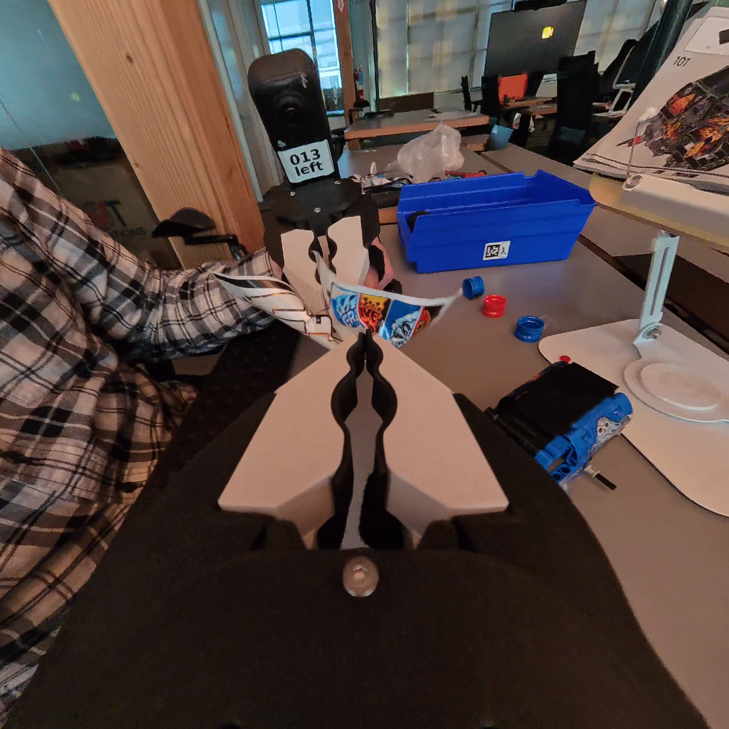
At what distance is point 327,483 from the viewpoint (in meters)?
0.07

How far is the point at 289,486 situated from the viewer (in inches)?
2.65

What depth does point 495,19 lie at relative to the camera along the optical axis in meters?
4.88

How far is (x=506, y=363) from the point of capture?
364 mm

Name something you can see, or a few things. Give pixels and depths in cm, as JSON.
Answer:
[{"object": "blue bin", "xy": [493, 232], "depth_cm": 49.7}, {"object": "sheet", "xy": [378, 311], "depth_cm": 15.3}]

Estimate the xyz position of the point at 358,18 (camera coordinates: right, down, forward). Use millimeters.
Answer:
(-83, -5234, 4625)

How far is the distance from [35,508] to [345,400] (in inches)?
10.93

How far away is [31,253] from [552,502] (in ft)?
1.38

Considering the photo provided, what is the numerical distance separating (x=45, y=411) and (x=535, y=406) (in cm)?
37.2

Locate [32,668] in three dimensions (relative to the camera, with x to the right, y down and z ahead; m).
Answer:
(-0.282, 0.258, 0.260)

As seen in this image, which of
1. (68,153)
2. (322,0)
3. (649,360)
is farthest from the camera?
(322,0)

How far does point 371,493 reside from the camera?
0.26 m

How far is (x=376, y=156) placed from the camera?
1389 mm

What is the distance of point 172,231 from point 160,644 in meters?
0.75

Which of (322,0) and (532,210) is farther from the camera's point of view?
(322,0)

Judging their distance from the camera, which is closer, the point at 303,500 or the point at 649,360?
the point at 303,500

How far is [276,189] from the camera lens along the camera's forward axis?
3.89 m

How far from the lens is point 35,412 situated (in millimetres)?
239
